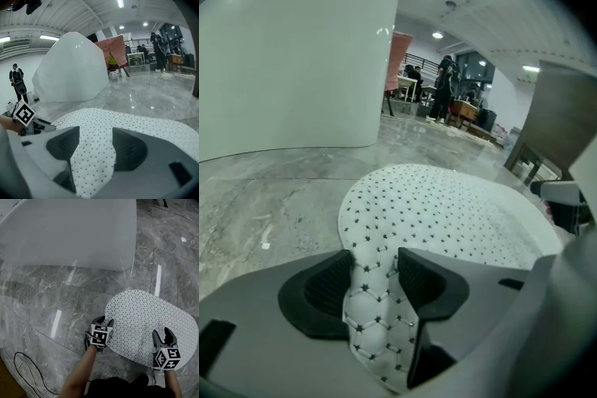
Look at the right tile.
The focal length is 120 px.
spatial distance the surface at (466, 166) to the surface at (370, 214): 39 centimeters
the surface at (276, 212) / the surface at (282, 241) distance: 5 centimeters
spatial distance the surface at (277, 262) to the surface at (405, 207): 16 centimeters
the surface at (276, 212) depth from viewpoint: 10 centimeters
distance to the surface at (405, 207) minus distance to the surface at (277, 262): 10 centimeters
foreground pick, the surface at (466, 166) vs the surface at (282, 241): the surface at (282, 241)
